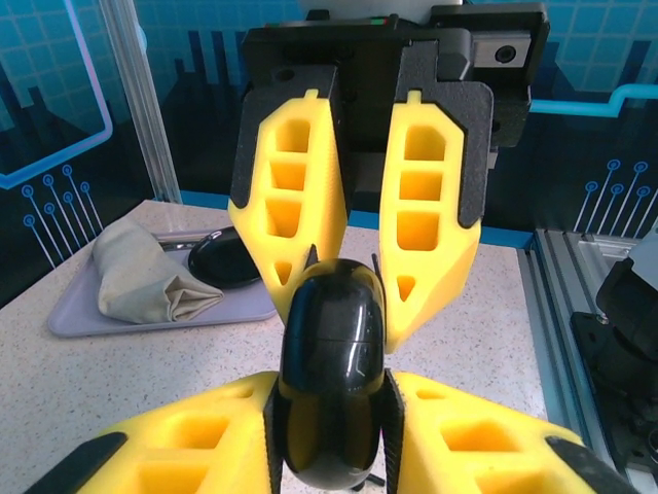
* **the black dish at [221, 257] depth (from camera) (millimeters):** 616
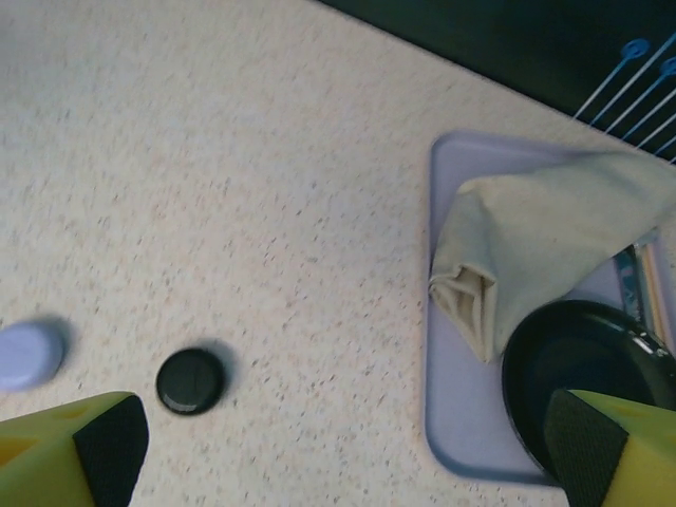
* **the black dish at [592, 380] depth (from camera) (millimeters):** 322
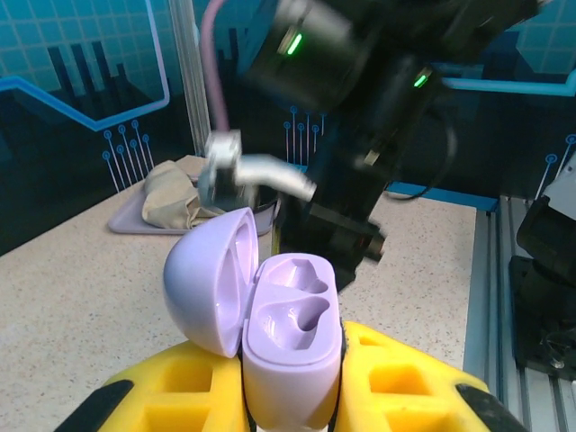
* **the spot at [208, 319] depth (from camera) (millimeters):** 61
